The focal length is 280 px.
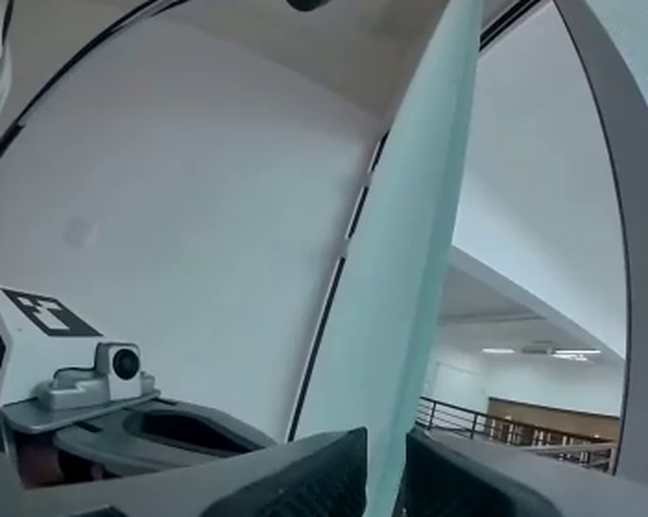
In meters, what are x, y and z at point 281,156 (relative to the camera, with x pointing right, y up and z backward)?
(-0.196, 0.454, -1.253)

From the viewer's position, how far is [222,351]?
1.027 meters

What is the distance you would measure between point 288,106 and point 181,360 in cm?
119.3

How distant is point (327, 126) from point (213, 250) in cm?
78.9

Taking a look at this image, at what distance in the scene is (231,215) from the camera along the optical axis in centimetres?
114.1

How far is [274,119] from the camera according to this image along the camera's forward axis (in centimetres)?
127.7

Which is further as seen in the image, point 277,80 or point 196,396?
point 277,80

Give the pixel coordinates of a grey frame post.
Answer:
[639,259]

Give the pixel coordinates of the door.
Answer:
[418,237]

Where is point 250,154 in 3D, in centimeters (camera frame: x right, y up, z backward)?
(-32.4, 44.8, -121.2)

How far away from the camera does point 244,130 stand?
1226mm

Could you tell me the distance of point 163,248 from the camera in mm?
1034

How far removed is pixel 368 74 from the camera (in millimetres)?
1354

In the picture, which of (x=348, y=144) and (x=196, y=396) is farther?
(x=348, y=144)

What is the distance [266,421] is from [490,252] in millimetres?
1217

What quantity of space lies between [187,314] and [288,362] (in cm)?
43.1

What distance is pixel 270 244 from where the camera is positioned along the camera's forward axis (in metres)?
1.166

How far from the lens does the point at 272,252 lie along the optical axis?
116.4cm
